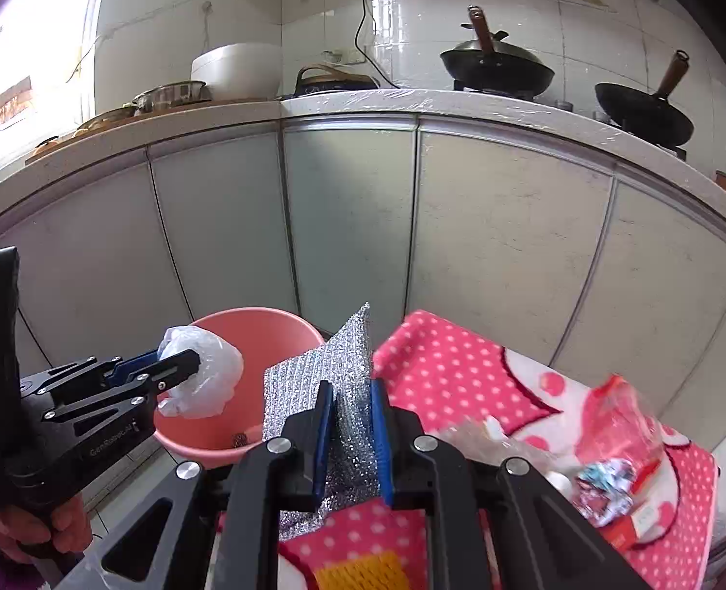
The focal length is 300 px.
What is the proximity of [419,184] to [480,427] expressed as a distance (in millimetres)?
520

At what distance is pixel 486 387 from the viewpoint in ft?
0.884

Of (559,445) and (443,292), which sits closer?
(559,445)

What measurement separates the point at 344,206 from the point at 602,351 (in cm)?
70.5

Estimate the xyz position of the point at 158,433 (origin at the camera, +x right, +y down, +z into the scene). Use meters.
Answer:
(-0.191, 0.126, 0.209)

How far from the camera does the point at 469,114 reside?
45.2 centimetres

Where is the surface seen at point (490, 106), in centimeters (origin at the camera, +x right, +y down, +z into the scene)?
(22.8, -34.0, 42.2)

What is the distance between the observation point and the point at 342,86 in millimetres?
755

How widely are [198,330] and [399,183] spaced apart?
54.2 cm

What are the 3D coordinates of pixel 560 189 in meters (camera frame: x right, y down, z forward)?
(0.361, -0.198, 0.438)

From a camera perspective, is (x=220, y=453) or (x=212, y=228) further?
(x=212, y=228)

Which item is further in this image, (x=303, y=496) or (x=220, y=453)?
(x=220, y=453)

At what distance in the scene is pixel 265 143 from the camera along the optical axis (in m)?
0.671

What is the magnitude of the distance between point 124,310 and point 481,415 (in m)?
0.649

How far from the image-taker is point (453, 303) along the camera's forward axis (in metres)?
0.682

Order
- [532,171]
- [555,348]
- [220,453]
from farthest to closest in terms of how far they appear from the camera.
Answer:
[555,348] → [532,171] → [220,453]

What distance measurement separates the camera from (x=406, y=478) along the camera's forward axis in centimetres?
6.8

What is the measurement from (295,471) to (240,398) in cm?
41.3

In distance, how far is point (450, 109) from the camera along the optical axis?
1.524 feet

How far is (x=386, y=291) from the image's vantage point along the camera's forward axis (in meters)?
0.777

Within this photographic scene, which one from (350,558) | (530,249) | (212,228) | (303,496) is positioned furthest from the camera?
(212,228)

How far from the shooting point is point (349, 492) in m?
0.100

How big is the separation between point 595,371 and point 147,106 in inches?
52.58
